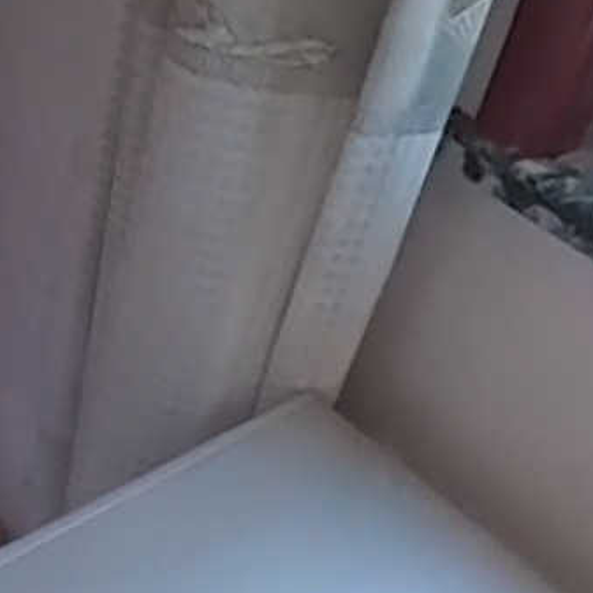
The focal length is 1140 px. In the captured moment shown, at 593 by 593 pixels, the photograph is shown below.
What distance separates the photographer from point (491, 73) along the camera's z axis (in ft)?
2.903

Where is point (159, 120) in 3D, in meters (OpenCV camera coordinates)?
(-0.106, -0.135, 0.881)

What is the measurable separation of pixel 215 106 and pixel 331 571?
0.378m

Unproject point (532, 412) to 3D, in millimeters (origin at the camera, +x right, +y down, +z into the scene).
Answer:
(196, 97, 949)

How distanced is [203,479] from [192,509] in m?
0.025

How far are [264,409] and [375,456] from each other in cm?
10.6

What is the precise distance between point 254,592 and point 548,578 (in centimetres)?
26.2

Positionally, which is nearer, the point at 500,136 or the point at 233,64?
the point at 233,64

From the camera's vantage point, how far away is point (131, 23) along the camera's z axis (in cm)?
97.6

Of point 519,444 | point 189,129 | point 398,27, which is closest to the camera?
point 398,27

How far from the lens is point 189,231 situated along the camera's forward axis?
0.926 meters

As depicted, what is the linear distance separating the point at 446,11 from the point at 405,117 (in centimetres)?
8.2

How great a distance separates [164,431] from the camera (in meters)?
1.048

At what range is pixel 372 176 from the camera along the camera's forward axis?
86.8 cm

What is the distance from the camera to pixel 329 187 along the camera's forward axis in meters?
0.862

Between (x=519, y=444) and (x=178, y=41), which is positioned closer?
(x=178, y=41)

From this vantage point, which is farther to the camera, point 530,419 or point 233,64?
point 530,419

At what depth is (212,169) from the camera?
89.1cm

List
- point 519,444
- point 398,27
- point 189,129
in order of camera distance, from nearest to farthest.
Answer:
1. point 398,27
2. point 189,129
3. point 519,444

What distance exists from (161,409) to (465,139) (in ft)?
1.206

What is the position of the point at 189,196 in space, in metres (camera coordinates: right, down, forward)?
(-0.086, -0.080, 0.907)

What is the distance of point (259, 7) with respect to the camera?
0.803 m

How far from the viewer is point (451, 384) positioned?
969mm
